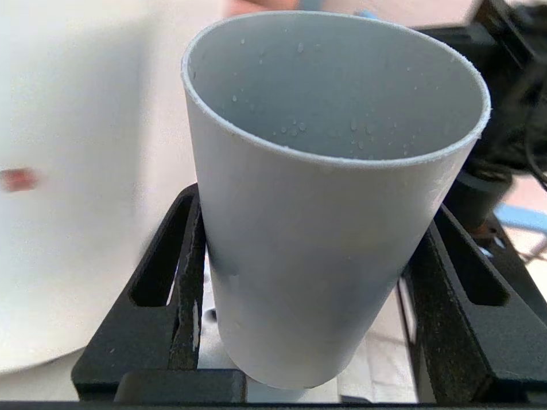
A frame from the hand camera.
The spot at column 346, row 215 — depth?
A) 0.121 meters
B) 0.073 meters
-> B
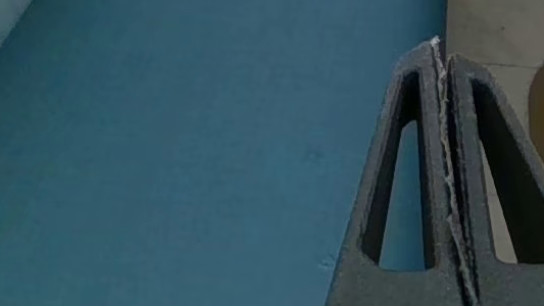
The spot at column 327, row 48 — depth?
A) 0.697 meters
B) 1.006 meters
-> A
